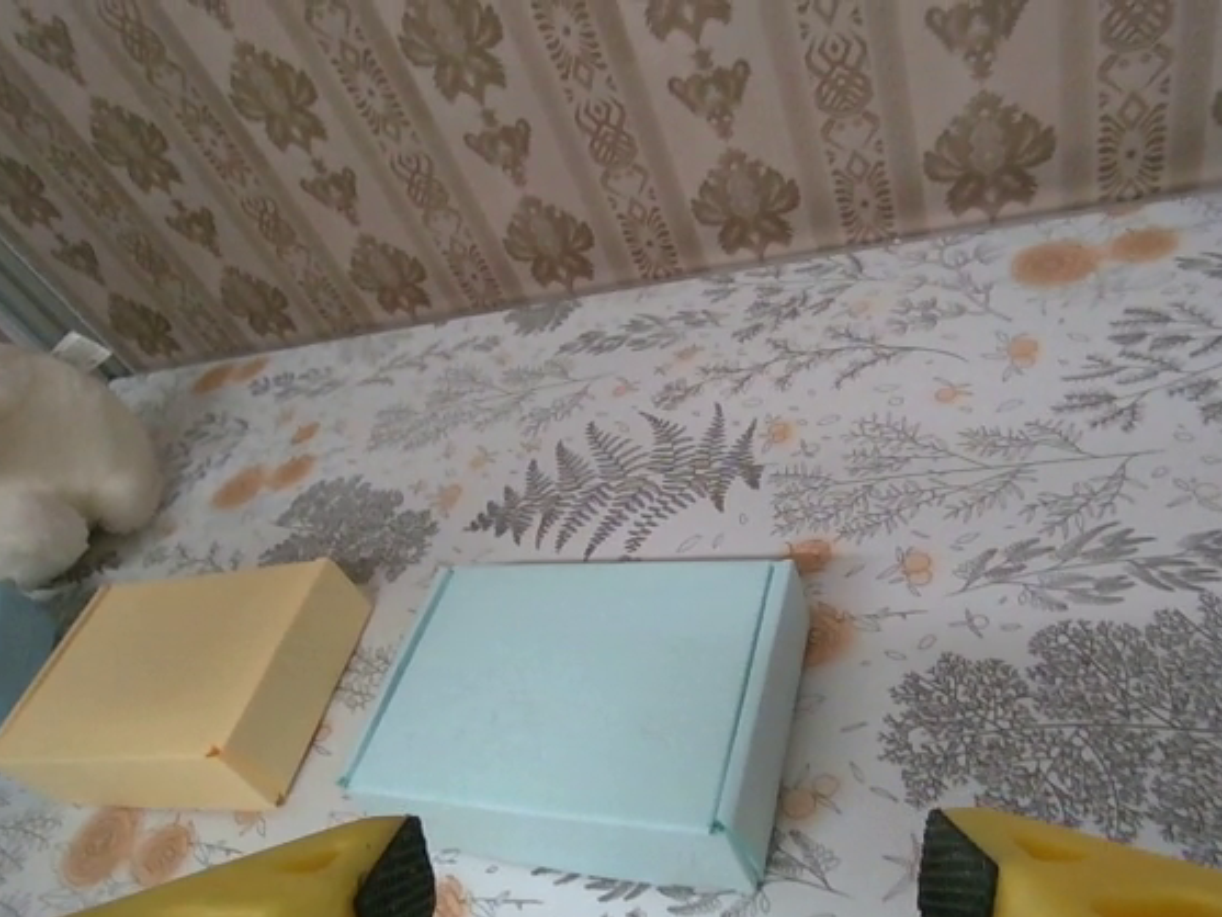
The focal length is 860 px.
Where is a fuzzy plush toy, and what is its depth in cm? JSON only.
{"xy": [58, 461], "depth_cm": 50.8}
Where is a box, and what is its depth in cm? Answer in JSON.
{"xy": [584, 718], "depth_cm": 28.8}
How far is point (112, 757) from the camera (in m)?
0.356
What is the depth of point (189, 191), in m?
0.627
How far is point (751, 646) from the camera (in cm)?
28.6
